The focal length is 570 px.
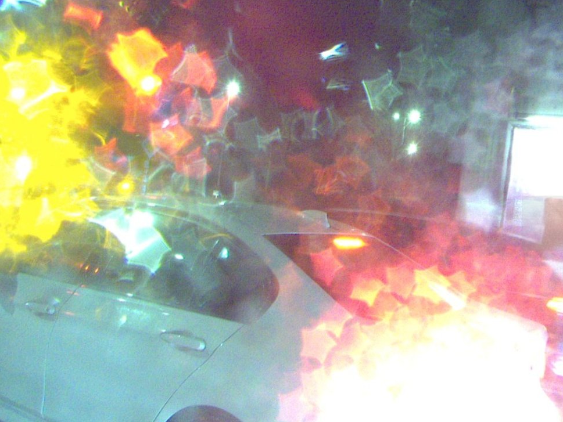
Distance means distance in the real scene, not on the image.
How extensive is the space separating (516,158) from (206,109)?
60242 millimetres

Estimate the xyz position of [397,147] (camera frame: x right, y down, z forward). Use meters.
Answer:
(7.63, -4.02, 37.07)

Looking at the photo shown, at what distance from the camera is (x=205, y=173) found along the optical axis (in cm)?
6717

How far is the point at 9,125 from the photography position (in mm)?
13013

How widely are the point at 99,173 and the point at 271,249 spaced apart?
2381 centimetres

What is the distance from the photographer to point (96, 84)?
1656 inches

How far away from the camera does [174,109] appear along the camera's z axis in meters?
12.7

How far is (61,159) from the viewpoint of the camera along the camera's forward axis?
2154 centimetres

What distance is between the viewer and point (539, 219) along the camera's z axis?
10.1 metres

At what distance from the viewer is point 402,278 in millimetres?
3188

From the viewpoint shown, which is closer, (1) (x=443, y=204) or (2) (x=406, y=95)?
(1) (x=443, y=204)

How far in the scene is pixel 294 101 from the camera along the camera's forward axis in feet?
93.1

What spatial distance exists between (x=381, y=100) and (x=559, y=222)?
2809cm

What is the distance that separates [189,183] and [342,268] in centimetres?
6115

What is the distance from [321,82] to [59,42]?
38601 mm

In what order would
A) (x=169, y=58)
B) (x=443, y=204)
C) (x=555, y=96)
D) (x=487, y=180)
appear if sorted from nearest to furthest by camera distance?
(x=555, y=96), (x=487, y=180), (x=443, y=204), (x=169, y=58)

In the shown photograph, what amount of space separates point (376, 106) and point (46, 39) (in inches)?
1466

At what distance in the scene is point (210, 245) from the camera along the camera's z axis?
8.73 feet

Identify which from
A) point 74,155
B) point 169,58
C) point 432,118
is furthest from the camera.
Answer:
point 169,58

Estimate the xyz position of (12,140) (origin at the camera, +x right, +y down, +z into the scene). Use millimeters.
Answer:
(-5775, -1485, 13043)

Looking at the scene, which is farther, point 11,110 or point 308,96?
point 308,96

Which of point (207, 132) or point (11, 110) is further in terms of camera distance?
point (207, 132)

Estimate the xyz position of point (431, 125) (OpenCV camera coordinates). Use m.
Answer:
(9.48, -5.18, 35.34)
